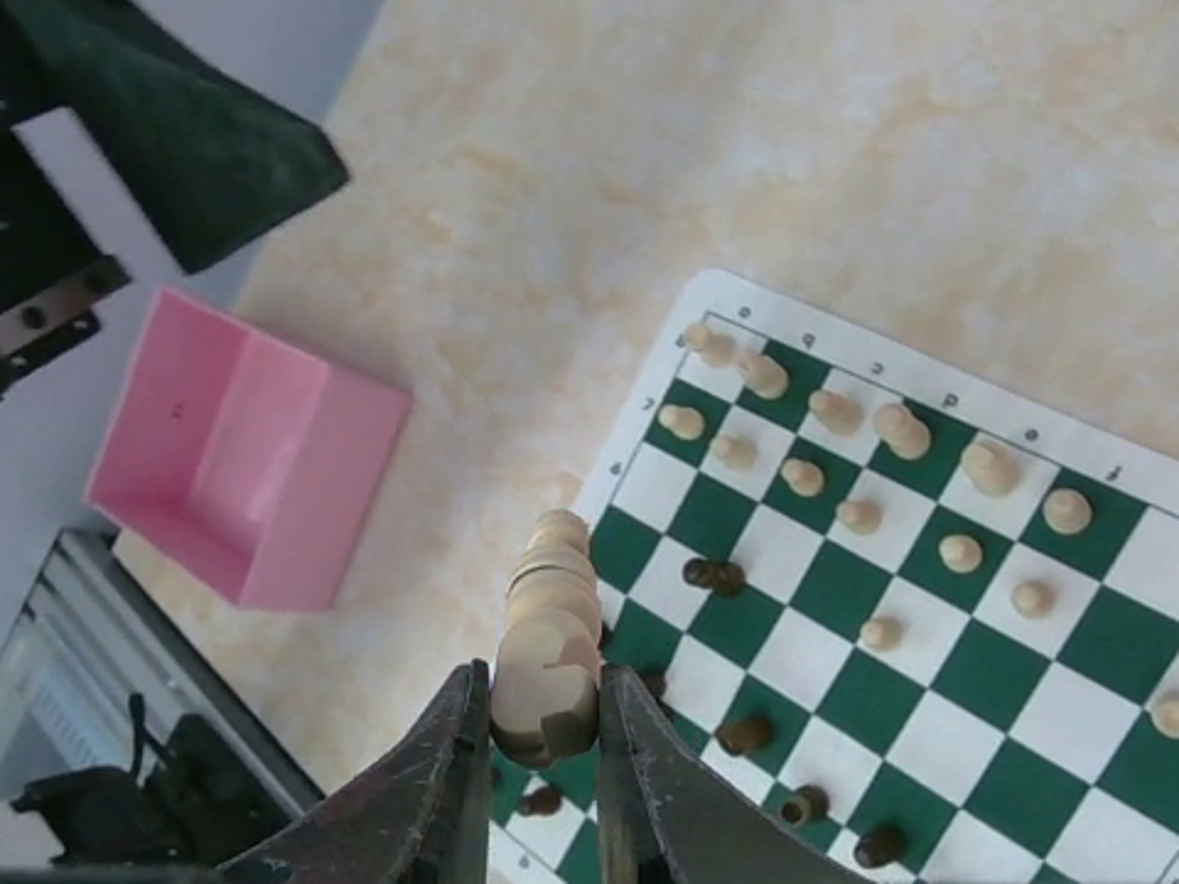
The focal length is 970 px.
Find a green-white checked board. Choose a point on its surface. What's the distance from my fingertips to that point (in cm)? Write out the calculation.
Where the fingertips would meet: pixel (550, 683), depth ≈ 14.9 cm
Green-white checked board: pixel (998, 735), depth ≈ 40.8 cm
Forward = object depth − fingertip depth = 40.8 − 14.9 = 25.9 cm
Right of the fingertips ≈ 18.4 cm
Down from the fingertips ≈ 5.8 cm
Total distance = √(forward² + right² + down²) = √(25.9² + 18.4² + 5.8²) = 32.3 cm
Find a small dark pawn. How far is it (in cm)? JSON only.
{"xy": [544, 801], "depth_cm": 50.8}
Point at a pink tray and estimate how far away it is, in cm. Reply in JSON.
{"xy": [244, 457], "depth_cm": 65.3}
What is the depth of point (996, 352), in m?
0.424
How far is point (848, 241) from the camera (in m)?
0.463
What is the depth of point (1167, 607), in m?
0.382
